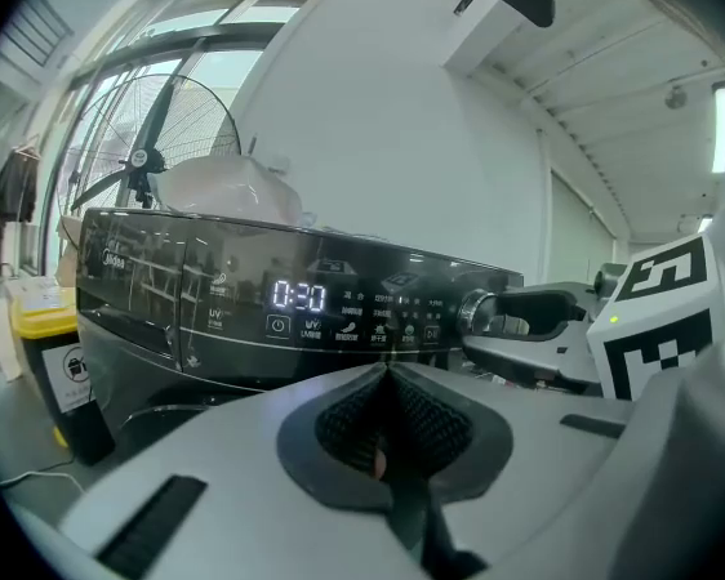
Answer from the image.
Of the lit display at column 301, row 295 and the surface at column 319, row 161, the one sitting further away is the surface at column 319, row 161.
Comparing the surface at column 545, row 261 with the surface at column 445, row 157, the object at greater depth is the surface at column 545, row 261.
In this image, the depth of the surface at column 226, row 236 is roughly 12.9 cm.
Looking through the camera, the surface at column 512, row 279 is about 21.0 cm away.
